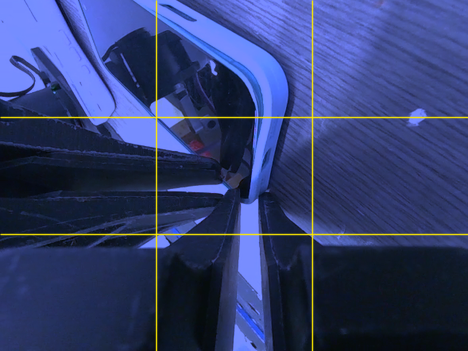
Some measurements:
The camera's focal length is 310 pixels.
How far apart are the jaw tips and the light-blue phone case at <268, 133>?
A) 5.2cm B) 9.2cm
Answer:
A
